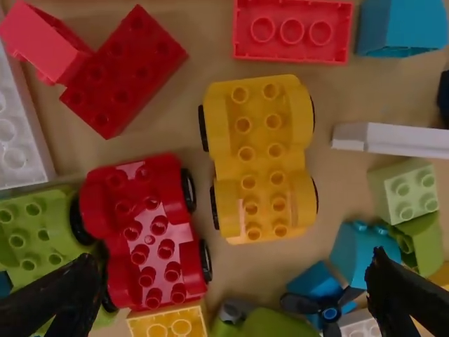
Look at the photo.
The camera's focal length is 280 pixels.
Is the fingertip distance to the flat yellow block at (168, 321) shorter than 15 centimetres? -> Yes.
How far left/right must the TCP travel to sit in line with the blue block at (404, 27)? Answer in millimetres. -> Probably 87 millimetres right.
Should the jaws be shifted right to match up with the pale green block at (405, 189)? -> Yes.
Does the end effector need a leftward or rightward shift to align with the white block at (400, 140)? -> Right, judging by the image.
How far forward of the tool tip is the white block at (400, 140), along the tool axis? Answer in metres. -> Still 0.062 metres.
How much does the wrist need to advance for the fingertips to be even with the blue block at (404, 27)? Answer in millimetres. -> 84 millimetres forward.
